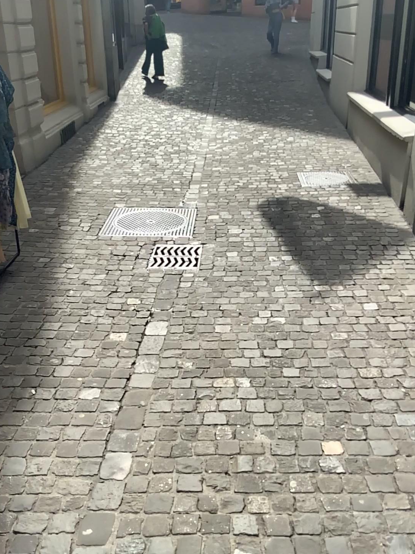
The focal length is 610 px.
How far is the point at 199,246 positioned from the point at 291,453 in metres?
2.55

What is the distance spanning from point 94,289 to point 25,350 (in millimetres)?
866

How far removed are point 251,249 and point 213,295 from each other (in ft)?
2.89

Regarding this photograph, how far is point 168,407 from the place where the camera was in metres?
2.76

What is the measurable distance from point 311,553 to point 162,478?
2.09 ft

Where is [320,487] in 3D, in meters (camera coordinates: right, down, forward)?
(0.42, 0.78, 2.22)

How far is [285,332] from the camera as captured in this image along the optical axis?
341cm

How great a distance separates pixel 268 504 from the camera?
2138 mm

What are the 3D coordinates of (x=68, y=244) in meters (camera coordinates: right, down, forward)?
(-1.09, -0.26, 4.80)

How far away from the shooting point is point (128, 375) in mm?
3018

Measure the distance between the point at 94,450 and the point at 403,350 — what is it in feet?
5.57

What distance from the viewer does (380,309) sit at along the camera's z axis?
3.66m

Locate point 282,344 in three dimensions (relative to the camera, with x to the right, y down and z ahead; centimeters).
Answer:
(41, 37, 328)

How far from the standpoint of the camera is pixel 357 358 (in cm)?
311

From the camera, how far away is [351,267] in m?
4.35

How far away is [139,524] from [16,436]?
0.77m

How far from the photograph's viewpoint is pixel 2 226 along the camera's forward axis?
448cm

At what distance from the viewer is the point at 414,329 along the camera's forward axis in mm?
3395
